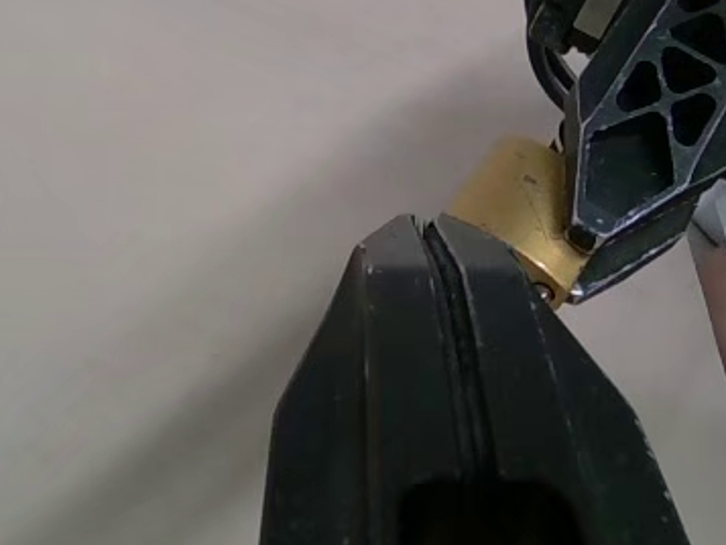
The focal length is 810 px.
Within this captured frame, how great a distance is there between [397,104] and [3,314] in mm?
187

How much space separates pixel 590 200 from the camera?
11.2cm

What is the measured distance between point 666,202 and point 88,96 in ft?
0.732

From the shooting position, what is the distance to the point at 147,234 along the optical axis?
0.839ft

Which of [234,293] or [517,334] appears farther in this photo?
[234,293]

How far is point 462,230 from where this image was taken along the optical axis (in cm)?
8.6

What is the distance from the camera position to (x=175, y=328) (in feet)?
0.792

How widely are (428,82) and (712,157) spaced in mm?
254

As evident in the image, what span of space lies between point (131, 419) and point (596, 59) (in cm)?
15.7

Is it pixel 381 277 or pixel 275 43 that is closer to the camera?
pixel 381 277

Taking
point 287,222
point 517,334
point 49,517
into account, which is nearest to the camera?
point 517,334

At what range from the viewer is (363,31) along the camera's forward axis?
36.3 cm

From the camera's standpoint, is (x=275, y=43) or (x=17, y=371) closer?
(x=17, y=371)

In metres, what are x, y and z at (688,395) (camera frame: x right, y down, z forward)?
(0.123, 0.046, 0.310)

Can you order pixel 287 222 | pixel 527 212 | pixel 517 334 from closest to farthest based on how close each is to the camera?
1. pixel 517 334
2. pixel 527 212
3. pixel 287 222

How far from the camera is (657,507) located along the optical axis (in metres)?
0.062

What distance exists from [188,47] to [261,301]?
0.118m

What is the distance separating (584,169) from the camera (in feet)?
0.372

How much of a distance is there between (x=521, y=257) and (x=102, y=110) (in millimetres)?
211

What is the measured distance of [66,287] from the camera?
234 mm

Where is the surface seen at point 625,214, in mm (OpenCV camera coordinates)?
(36, -8, 112)

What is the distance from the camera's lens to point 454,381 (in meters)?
0.067

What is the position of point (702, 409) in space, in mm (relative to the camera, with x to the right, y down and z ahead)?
(127, 51, 309)
